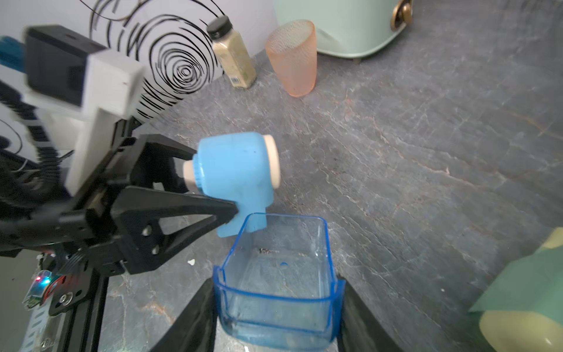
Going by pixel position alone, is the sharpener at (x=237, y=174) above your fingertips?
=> yes
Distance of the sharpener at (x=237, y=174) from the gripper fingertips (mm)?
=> 84 mm
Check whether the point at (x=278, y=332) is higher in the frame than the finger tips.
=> no
